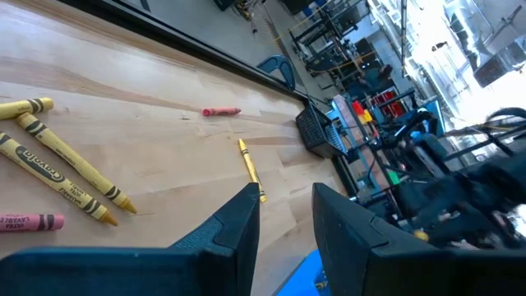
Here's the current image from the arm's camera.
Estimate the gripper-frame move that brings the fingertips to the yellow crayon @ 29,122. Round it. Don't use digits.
Left: sixteen centimetres; up: two centimetres; forward: six centimetres
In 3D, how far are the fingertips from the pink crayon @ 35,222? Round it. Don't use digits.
Fourteen centimetres
